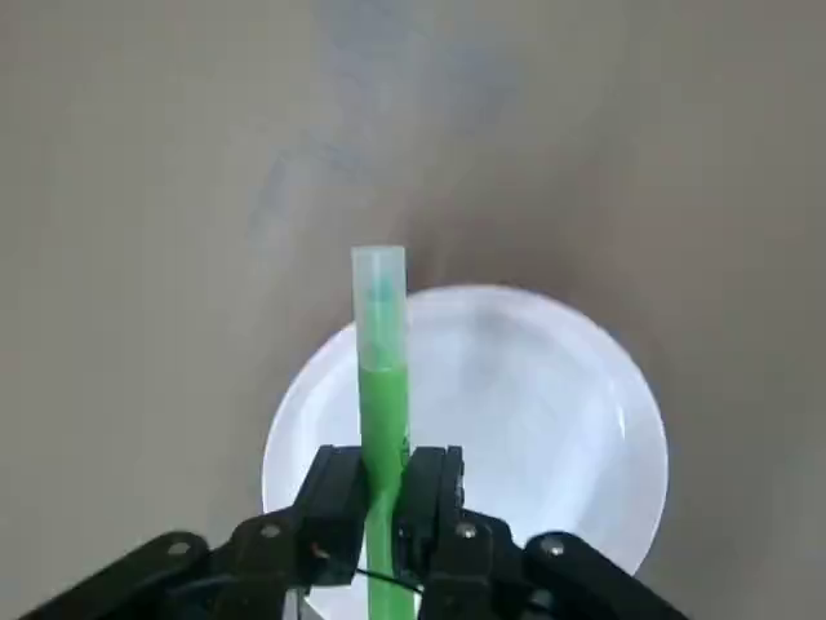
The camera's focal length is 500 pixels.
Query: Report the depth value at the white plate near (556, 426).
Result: 0.234 m
